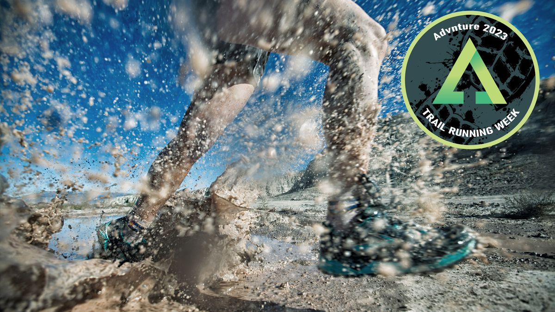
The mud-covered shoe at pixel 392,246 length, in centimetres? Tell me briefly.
Roughly 29.8 cm.
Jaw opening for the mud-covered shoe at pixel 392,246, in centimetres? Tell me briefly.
Around 10.9 cm across.
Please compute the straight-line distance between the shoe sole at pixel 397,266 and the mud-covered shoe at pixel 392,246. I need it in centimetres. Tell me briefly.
Straight line: 3.7 cm.
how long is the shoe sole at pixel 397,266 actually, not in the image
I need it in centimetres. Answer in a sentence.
It's about 27.7 cm long.
